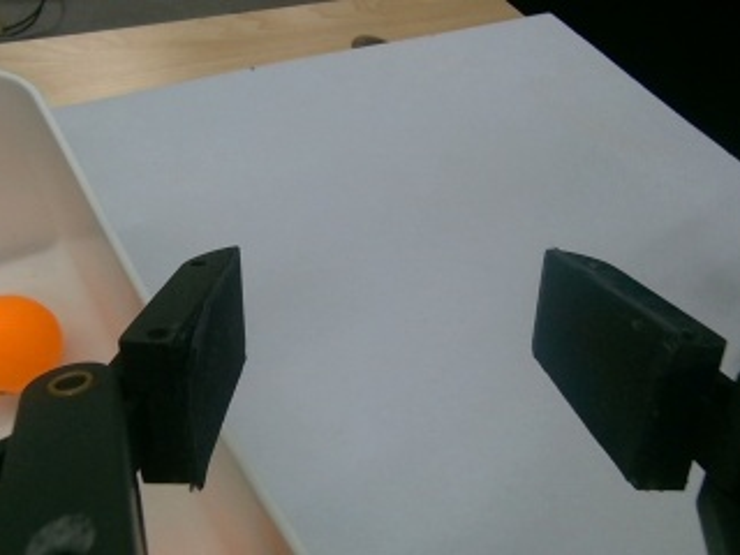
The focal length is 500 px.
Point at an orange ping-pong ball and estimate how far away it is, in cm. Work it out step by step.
Position in the image: (3, 341)
Endpoints: (3, 297), (3, 391)
Apparent size = 391 - 297 = 94 px
Physical size ≈ 3.7 cm
Depth = focal length * physical size / apparent size = 500 * 3.7 / 94 = 19.7 cm
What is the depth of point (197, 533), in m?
0.207
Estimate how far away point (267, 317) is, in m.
0.271
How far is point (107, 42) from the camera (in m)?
0.397
